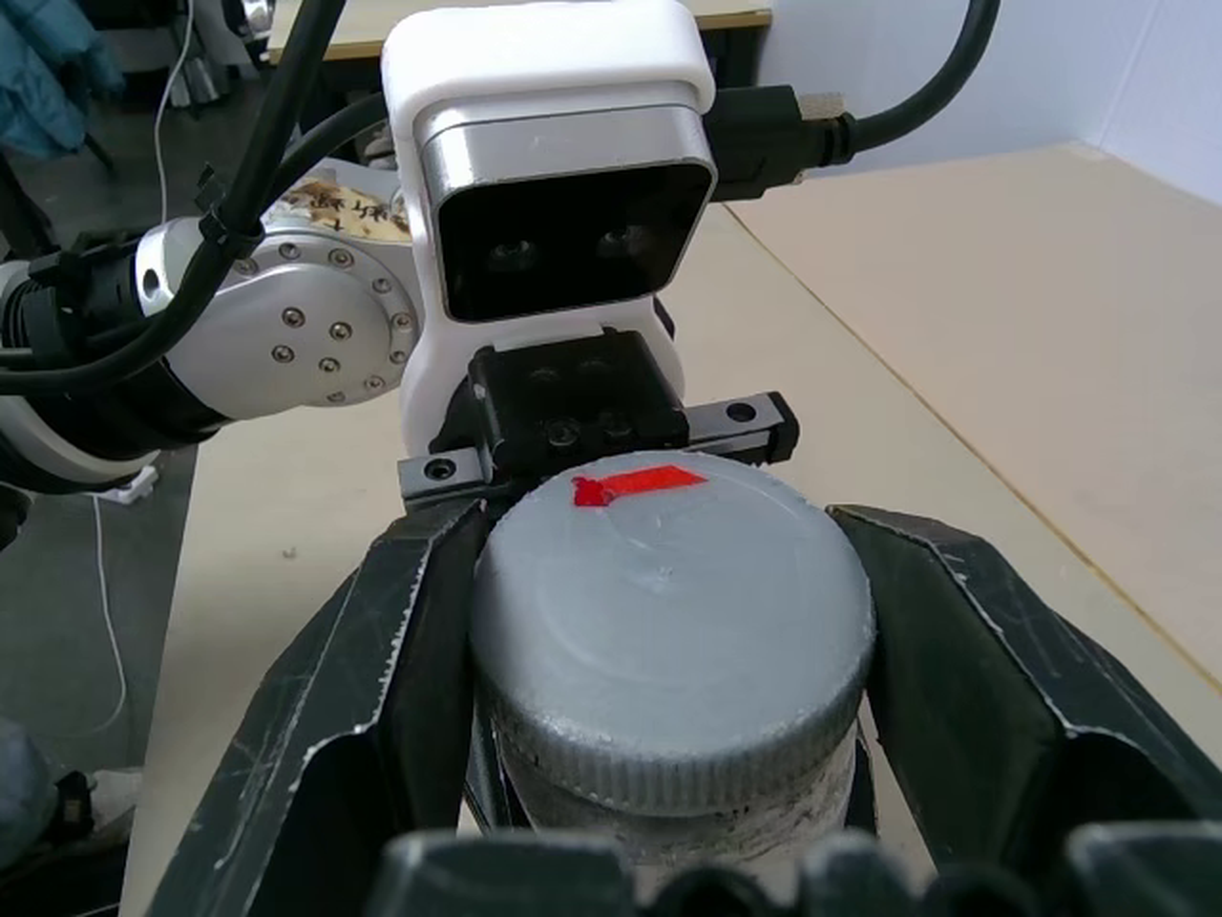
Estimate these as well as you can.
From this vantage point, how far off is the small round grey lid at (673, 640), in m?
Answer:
Estimated at 0.080 m.
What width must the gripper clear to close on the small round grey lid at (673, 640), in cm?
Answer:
That'd be about 4.3 cm.
